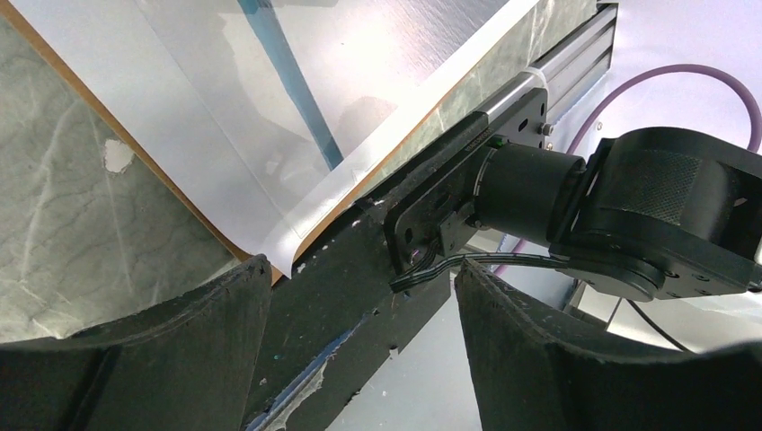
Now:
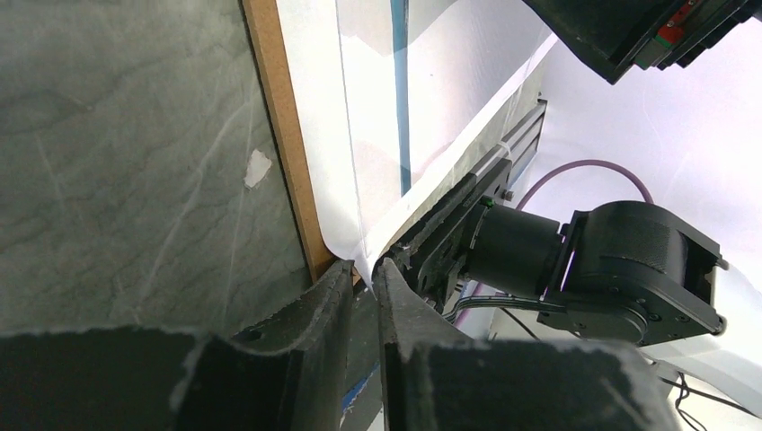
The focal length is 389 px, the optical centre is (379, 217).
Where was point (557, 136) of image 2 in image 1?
[635, 44]
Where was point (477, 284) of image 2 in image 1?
[497, 231]
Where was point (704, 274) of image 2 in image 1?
[760, 211]
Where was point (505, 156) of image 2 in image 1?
[537, 85]
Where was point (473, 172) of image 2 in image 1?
[482, 110]
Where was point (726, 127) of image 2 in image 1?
out of view
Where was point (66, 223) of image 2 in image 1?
out of view
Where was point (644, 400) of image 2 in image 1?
on the gripper
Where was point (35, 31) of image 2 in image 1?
out of view
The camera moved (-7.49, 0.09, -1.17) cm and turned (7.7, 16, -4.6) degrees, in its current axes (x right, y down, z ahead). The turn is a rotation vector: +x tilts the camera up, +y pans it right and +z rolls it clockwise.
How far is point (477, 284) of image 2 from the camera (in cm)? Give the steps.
Match in image 1: (497, 231)
Lens distortion: small
Corrected for the turn = (497, 231) rotated by (-7.7, -16, 4.6) degrees = (382, 287)
Parallax in x = 382 - 477 = -95 px
Pixels from centre = 382 - 379 = 3 px
Depth = (focal length · move right - pixels from centre · move ahead) / parallax = (389 · (-7.49) - 3 · (-1.17)) / (-95) = (-2913.61 - (-3.51)) / (-95) = -2910.1 / (-95) = 30.6 cm
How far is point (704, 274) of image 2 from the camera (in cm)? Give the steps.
Match in image 1: (760, 211)
Lens distortion: small
Corrected for the turn = (760, 211) rotated by (-7.7, -16, 4.6) degrees = (590, 281)
Parallax in x = 590 - 704 = -114 px
Pixels from centre = 590 - 379 = 211 px
Depth = (focal length · move right - pixels from centre · move ahead) / parallax = (389 · (-7.49) - 211 · (-1.17)) / (-114) = (-2913.61 - (-246.87)) / (-114) = -2666.74 / (-114) = 23.4 cm
